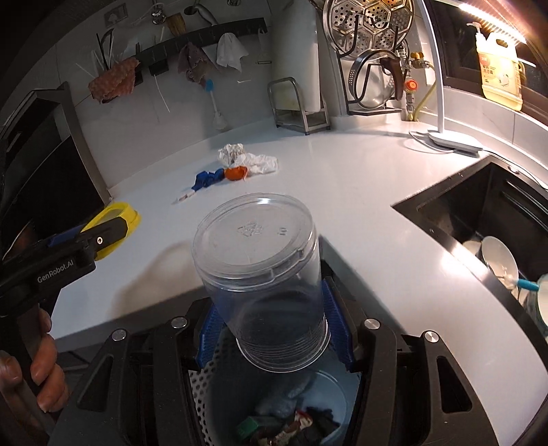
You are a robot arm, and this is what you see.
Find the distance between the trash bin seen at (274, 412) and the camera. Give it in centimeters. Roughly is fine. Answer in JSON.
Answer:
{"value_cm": 29}
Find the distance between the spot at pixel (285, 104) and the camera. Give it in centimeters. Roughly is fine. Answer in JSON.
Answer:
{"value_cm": 56}
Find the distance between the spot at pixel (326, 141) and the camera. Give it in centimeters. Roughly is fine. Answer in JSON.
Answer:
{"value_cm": 45}
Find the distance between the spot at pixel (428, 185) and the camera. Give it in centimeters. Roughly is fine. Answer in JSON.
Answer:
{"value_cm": 24}
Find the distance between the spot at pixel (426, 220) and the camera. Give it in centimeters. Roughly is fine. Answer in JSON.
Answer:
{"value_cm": 19}
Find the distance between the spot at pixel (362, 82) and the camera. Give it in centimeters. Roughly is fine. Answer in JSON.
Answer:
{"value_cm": 38}
